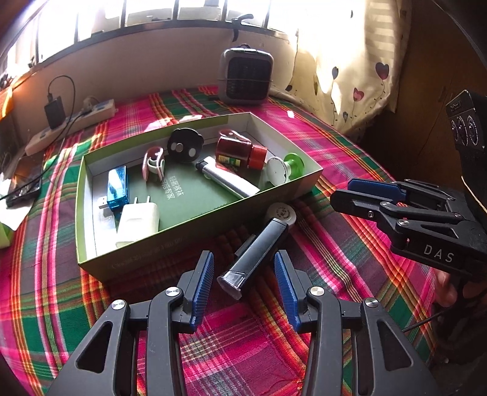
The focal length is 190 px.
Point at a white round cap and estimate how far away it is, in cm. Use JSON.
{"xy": [281, 213], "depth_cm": 16.1}
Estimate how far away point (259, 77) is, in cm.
32.7
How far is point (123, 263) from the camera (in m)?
0.110
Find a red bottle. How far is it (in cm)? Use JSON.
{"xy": [240, 149], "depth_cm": 19.9}
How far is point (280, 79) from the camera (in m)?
0.518
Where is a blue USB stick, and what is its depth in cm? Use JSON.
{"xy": [116, 188], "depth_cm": 15.4}
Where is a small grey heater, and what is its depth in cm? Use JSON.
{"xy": [246, 75], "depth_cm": 31.9}
